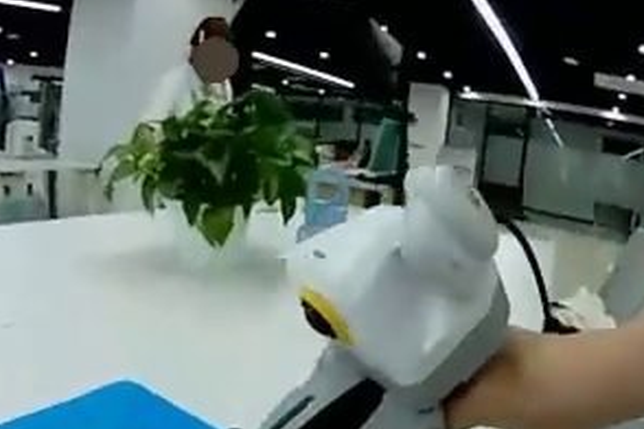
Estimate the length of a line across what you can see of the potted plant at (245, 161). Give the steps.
Actual span ≈ 32.5 cm
Edge pixels: (143, 198), (308, 139)
Apparent span = √((308 - 143)² + (198 - 139)²) = 175 px
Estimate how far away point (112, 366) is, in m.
0.472
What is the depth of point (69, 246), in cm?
91.2
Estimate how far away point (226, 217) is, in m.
0.773
